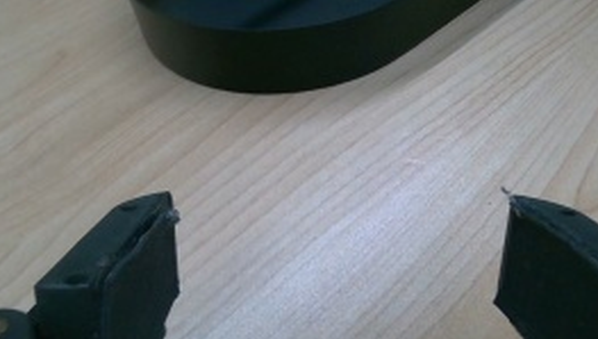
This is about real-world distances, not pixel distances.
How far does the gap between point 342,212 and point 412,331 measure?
46mm

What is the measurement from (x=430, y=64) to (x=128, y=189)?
0.133m

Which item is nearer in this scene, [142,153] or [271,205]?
[271,205]

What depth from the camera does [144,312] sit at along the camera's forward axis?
82 millimetres

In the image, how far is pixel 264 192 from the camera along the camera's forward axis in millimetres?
175

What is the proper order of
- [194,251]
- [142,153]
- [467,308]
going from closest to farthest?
[467,308], [194,251], [142,153]

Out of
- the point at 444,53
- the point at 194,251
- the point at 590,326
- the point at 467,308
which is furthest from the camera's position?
the point at 444,53

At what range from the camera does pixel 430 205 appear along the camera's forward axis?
0.543 feet

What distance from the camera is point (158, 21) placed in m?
0.205

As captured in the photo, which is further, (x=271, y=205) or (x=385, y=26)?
(x=385, y=26)

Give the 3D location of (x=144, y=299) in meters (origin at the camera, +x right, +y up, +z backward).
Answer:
(-0.026, -0.022, -0.082)

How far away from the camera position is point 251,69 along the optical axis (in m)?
0.201

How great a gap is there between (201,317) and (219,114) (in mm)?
88

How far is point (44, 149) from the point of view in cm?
19.9

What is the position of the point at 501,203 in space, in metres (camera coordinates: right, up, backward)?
(0.067, -0.011, -0.164)

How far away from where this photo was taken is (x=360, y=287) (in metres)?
0.148

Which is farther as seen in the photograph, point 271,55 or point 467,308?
point 271,55

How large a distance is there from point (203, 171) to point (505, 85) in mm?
124

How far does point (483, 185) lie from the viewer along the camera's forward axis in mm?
169

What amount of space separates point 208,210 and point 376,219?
58 mm

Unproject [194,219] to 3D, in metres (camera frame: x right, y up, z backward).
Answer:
(-0.036, -0.017, -0.170)

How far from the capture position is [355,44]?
7.81 inches
